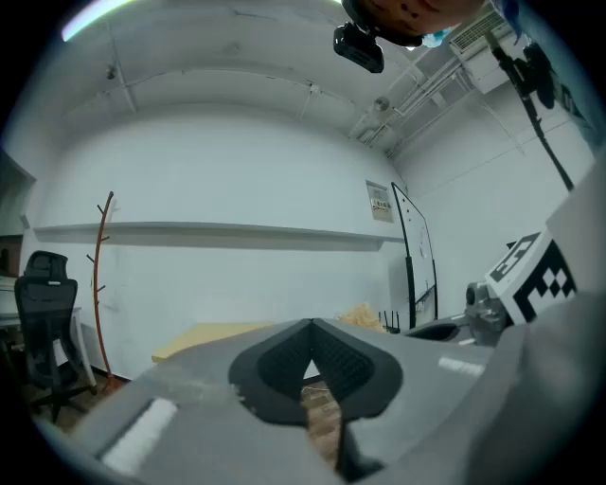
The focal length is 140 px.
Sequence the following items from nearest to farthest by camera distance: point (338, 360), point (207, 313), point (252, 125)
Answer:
point (338, 360) → point (207, 313) → point (252, 125)

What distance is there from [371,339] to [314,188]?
1.318 m

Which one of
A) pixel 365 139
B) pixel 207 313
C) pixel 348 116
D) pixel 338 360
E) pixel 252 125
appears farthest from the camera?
pixel 365 139

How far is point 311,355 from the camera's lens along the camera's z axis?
9.9 centimetres

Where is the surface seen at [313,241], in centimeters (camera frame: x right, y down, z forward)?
(7.7, -3.5, 130.7)

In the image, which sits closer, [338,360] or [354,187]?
[338,360]

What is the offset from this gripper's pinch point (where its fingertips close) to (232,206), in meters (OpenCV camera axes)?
(-0.552, -0.337, 0.868)

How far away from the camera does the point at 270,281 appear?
1.108 metres

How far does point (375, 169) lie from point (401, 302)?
5.811ft

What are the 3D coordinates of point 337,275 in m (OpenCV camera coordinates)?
(0.303, 0.287, 1.317)

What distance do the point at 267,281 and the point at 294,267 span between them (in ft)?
0.842

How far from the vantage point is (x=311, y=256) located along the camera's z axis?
127.1 centimetres

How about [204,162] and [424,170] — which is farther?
[424,170]

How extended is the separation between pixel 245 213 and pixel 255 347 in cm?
106.9

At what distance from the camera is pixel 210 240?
1.010 metres

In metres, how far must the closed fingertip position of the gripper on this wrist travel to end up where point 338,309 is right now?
1.298

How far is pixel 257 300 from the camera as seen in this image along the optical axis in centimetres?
104.0

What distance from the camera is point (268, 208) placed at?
106.7 centimetres

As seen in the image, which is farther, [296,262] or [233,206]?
[296,262]

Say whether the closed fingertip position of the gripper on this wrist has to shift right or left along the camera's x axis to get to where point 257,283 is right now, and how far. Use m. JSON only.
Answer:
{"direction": "left", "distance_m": 0.388}

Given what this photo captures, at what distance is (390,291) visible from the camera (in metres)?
1.508

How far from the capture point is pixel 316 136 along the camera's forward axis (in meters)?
1.423

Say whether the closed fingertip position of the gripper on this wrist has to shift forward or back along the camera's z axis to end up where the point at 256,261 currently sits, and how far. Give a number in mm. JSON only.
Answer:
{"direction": "forward", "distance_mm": 992}

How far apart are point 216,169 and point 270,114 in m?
0.987

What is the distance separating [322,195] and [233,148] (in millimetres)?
925

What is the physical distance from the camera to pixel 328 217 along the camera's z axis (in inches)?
48.70

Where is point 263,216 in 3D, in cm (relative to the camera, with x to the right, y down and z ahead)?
(-31.6, -21.6, 104.4)
